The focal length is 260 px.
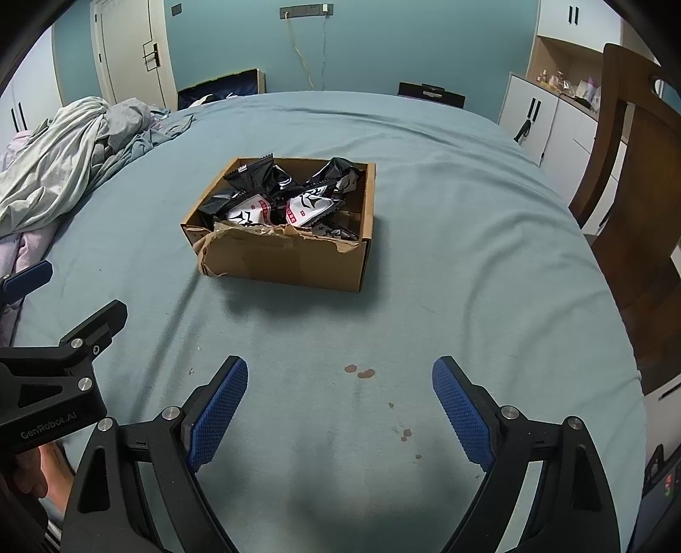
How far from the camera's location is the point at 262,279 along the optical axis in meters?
0.264

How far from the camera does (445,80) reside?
1.165 metres

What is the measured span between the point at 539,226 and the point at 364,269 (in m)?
0.322

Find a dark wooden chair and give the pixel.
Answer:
(634, 238)

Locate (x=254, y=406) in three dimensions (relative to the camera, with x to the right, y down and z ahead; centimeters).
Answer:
(-7.2, 9.9, 19.7)

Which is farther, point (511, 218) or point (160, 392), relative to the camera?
point (511, 218)

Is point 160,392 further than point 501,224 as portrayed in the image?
No

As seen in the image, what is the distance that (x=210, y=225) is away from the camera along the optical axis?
0.230 m

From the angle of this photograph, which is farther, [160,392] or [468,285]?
[468,285]

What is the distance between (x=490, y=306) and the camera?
251 mm

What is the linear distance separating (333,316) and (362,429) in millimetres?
107

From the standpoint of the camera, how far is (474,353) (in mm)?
222

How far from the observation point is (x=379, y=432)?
18.8 cm

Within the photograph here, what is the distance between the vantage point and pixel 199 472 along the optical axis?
0.157 m

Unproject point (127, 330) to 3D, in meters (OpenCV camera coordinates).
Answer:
(-0.241, 0.047, 0.222)

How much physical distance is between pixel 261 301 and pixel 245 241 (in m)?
0.069

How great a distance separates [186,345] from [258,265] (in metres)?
0.108

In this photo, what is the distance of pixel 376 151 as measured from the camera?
1.412ft
